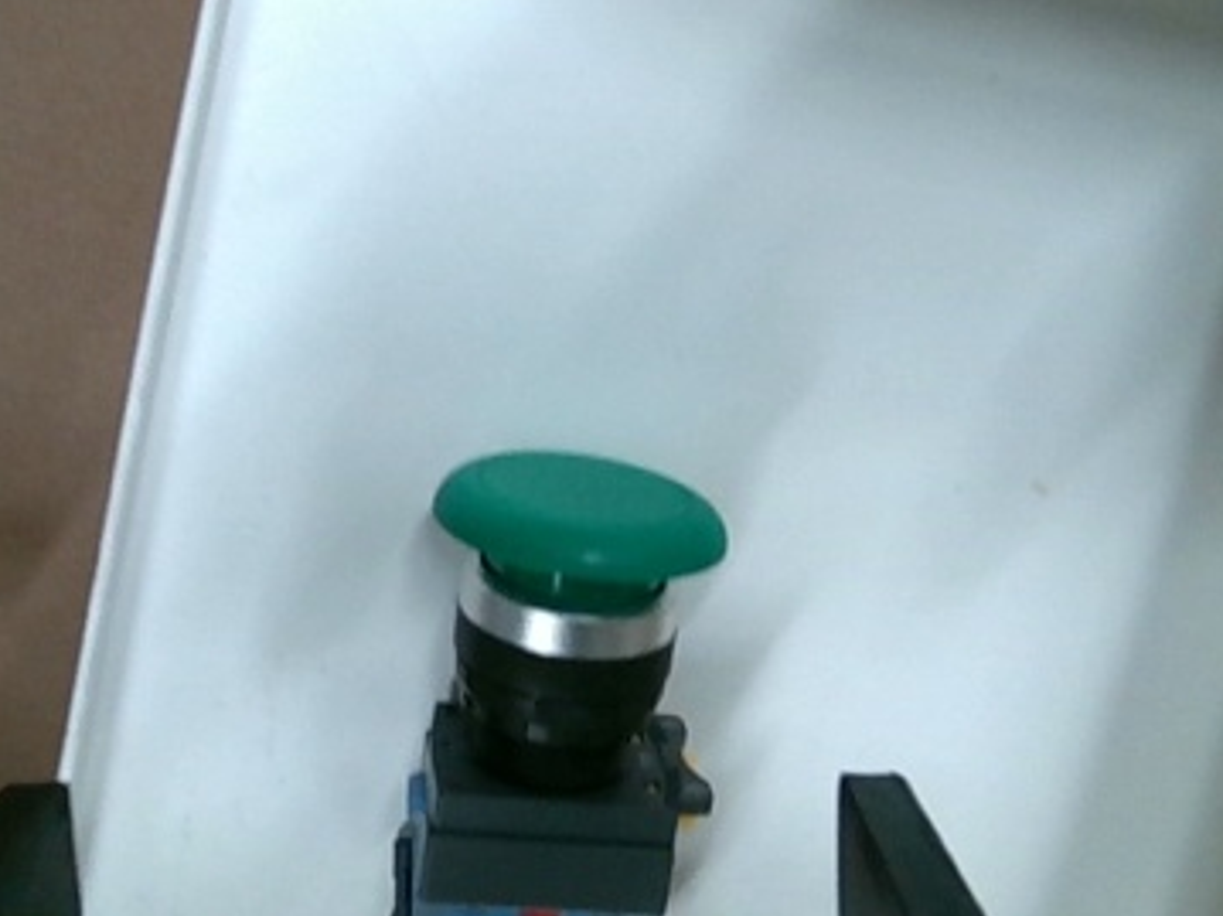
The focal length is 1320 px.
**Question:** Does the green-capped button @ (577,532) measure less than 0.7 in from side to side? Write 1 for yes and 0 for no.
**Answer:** 0

